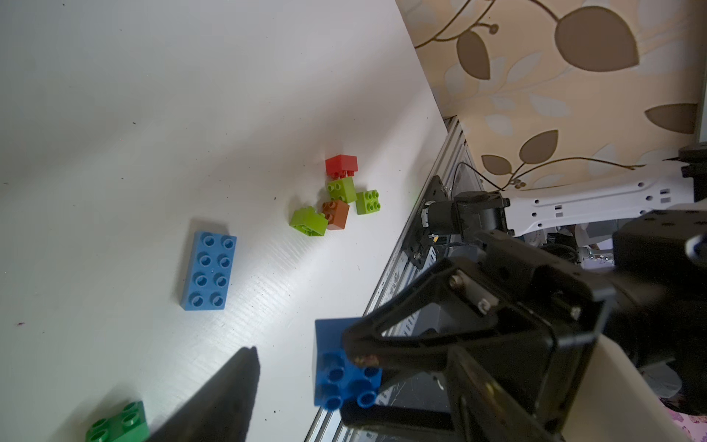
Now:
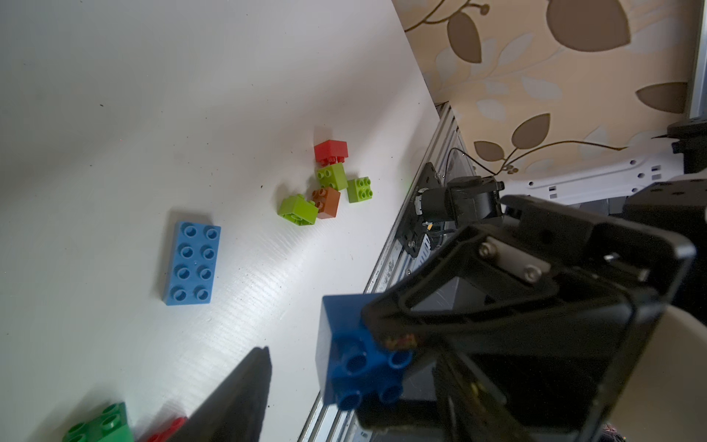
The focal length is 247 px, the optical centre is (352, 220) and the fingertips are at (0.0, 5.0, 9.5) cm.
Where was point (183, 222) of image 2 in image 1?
[203, 232]
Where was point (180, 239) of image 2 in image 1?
[200, 248]
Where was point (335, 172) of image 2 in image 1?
[345, 186]
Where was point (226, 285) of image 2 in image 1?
[239, 292]
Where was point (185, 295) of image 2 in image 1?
[202, 301]
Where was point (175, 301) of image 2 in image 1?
[192, 306]
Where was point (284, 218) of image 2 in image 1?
[295, 229]
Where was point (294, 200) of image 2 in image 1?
[305, 212]
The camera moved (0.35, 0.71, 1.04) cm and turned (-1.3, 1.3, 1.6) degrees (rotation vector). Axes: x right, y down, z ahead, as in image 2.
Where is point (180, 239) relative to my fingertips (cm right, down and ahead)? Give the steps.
Match in image 1: (200, 248)
Lens distortion: small
With the camera's turn undone = (200, 248) rotated by (1.3, -1.3, -1.6) degrees = (193, 247)
Disparity in x = 193 - 180 = 13 px
Pixels from centre = 193 - 352 = -159 px
Depth = (focal length * move right - pixels from centre * move ahead) / disparity = (247 * 0.35 - (-159) * 1.04) / 13 = (86.45 - (-165.36)) / 13 = 251.81 / 13 = 19.4 cm
Right of the camera = (x - centre x) * depth / focal length = (180 - 352) * 19.4 / 247 = -13.5 cm
Down from the camera = (y - centre y) * depth / focal length = (239 - 220) * 19.4 / 247 = 1.5 cm
Offset = (right, down, depth) - fingertips = (-13.5, 1.5, 19.4) - (0.0, 5.0, 9.5) = (-13.5, -3.5, 9.9) cm
Between the fingers? no
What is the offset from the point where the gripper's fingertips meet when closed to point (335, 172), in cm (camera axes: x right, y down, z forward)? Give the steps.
Match in image 1: (345, 186)
Lens distortion: small
With the camera's turn undone = (345, 186) rotated by (1.3, -1.3, -1.6) degrees = (338, 181)
Disparity in y = 181 - 172 = 9 px, too small to triangulate
Depth by eye ≈ 30.8 cm
Right of the camera ≈ -2.1 cm
Down from the camera ≈ -5.5 cm
Offset = (right, down, depth) - fingertips = (-2.1, -5.5, 30.8) - (0.0, 5.0, 9.5) = (-2.1, -10.5, 21.3) cm
Between the fingers? no
